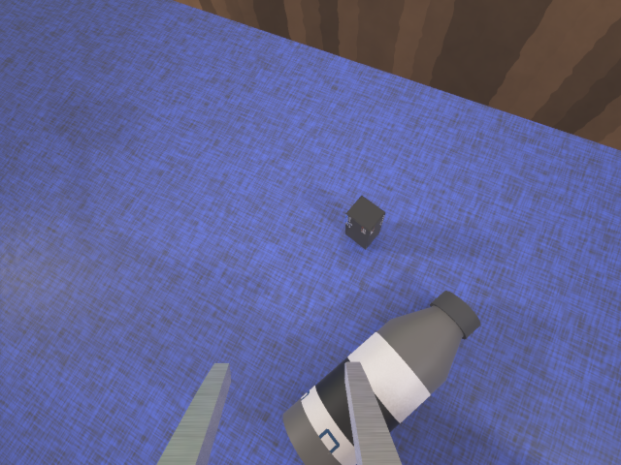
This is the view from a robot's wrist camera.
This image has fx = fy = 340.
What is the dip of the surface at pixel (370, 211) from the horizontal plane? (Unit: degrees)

approx. 0 degrees

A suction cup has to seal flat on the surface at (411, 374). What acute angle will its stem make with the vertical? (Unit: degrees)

approx. 11 degrees

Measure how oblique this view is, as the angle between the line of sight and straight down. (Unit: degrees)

approx. 18 degrees

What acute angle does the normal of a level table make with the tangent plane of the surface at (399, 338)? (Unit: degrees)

approx. 55 degrees

